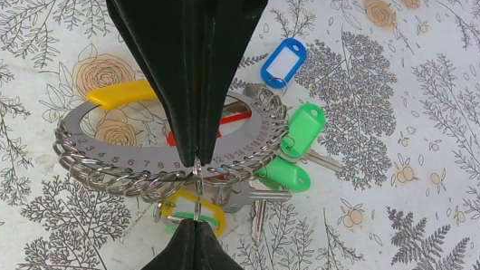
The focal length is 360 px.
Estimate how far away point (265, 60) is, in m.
0.261
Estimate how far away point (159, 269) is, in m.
0.093
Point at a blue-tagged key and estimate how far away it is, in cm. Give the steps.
Position in the image: (281, 66)
Opposite edges: (271, 54), (296, 72)
Apparent span = sqrt((296 - 271)**2 + (72 - 54)**2) = 31 px
Actual span ~ 2.2 cm
Depth = focal length * actual span / apparent span = 360 * 2.2 / 31 = 25.5 cm
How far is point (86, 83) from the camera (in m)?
0.226
